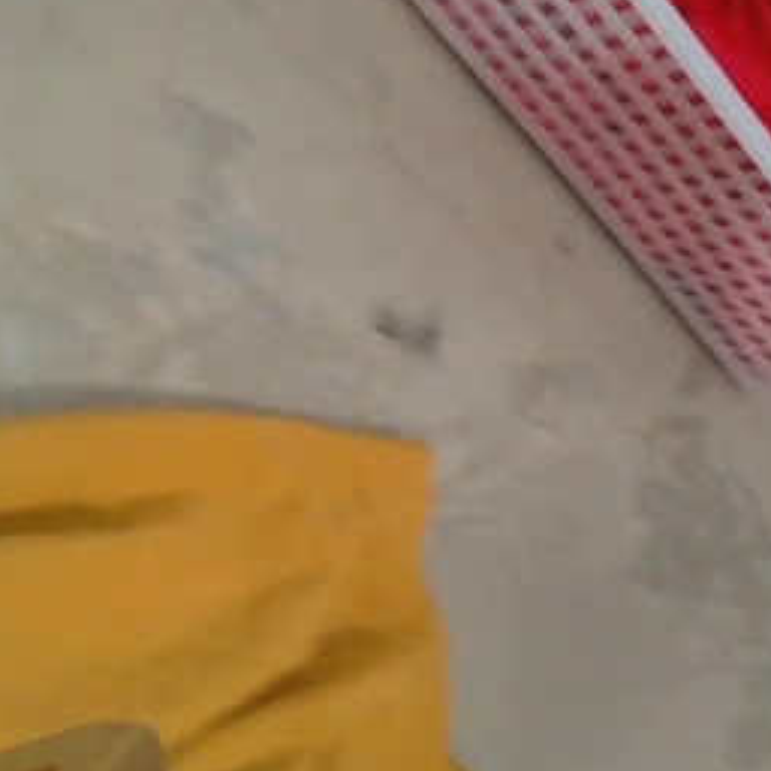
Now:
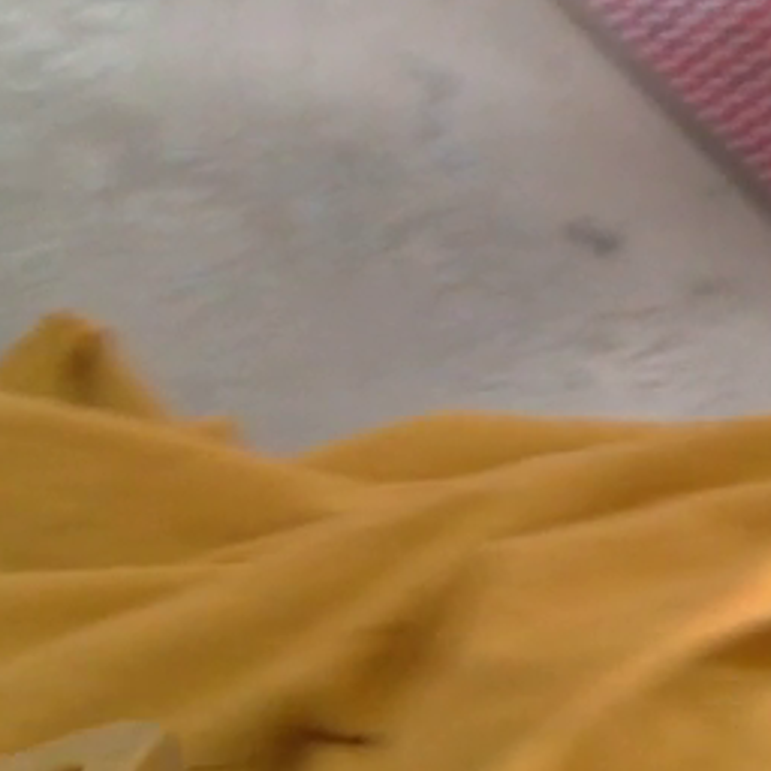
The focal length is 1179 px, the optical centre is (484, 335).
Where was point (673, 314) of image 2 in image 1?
[496, 416]
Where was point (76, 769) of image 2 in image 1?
on the gripper
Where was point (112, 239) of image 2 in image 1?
out of view
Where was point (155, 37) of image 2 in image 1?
out of view
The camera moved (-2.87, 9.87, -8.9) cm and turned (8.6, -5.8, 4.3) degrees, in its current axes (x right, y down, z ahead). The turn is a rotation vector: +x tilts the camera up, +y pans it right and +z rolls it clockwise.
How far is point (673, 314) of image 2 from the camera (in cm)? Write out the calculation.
In image 1: (496, 416)
Lens distortion: small
Corrected for the turn = (496, 416) rotated by (-8.6, 5.8, -4.3) degrees = (631, 592)
Parallax in y = 592 − 314 = 278 px
Pixels from centre = 592 − 335 = 257 px
Depth = (focal length × move down − pixels from centre × move ahead) / parallax = (1179 × 9.87 − 257 × (-8.9)) / 278 = (11636.73 − (-2287.3)) / 278 = 13924.03 / 278 = 50.1 cm
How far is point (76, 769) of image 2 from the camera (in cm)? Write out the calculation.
In image 1: it moves with the camera, so can't triangulate
Depth ≈ 8.2 cm
